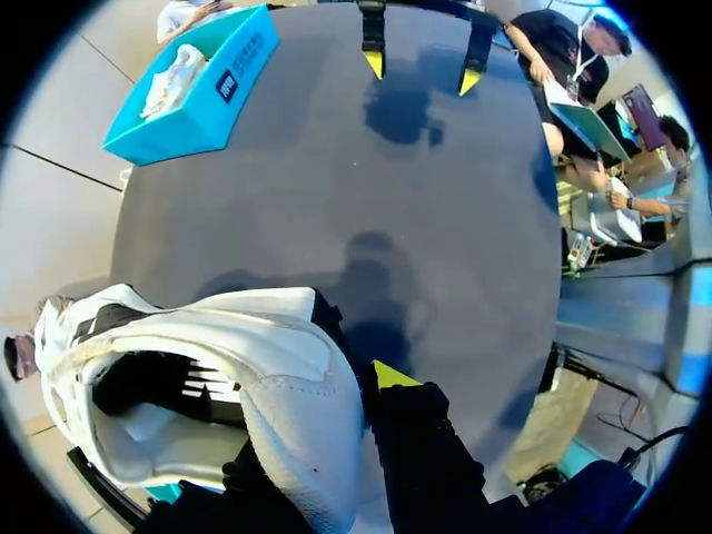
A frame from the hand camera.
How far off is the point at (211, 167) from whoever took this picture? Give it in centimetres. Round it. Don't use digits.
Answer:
Thirty-four centimetres.
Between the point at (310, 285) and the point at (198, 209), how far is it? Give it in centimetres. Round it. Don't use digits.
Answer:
Twenty-five centimetres.
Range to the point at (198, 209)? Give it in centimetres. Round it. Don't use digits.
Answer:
Thirty-four centimetres.
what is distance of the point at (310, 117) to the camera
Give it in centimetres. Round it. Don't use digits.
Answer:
Thirty-four centimetres.
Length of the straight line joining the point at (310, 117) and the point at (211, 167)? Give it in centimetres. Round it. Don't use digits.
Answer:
Twenty centimetres.
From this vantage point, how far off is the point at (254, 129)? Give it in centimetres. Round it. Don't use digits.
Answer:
Thirty-four centimetres.
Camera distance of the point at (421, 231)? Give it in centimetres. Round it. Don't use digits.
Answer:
Thirty-two centimetres.
